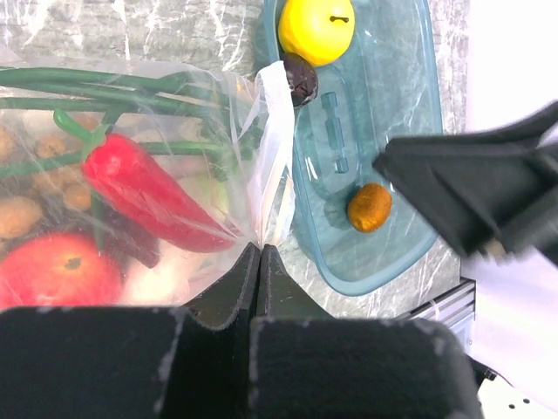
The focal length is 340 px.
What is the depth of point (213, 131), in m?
0.348
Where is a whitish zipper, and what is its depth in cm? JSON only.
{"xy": [277, 131], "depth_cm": 15.4}
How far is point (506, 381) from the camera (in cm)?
43.1
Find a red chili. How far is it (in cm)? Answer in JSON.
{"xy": [144, 190], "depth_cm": 29.2}
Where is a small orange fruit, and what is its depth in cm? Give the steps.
Pixel: (370, 208)
Opposite edges: (355, 228), (384, 188)
Size in the image = sqrt((384 - 355)^2 + (228 - 188)^2) = 49 px
Actual size ≈ 6.5 cm
Distance from the camera = focal length * actual size / size in the image = 340 * 6.5 / 49 = 45.1 cm
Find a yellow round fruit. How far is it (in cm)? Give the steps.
Pixel: (316, 26)
Opposite edges: (278, 33), (353, 33)
Size in the image = 353 - 278 = 75 px
Actual size ≈ 8.1 cm
Distance from the camera = focal length * actual size / size in the image = 340 * 8.1 / 75 = 36.7 cm
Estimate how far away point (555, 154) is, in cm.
16.1
